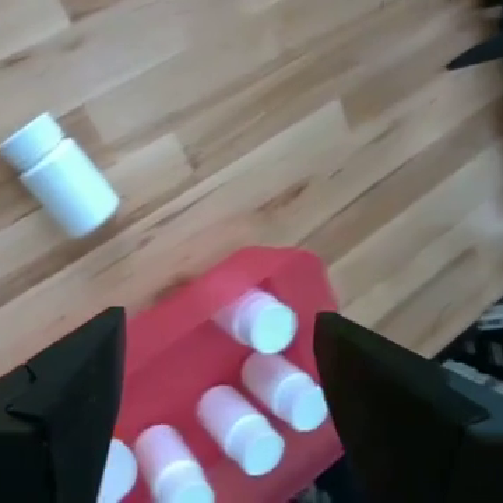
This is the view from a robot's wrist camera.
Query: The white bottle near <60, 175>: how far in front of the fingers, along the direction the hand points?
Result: around 16.7 cm
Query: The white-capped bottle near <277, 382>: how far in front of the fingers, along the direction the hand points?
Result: around 20.4 cm
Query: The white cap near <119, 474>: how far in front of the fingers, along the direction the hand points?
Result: around 13.0 cm
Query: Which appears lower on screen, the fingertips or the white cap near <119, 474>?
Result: the white cap near <119, 474>
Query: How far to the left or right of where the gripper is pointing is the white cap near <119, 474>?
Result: left: 5.4 cm
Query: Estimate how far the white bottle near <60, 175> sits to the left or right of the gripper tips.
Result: left: 8.4 cm
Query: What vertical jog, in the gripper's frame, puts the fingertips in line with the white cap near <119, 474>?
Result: down: 17.8 cm
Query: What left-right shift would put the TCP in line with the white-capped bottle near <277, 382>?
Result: right: 6.1 cm
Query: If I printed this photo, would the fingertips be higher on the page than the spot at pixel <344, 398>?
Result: yes
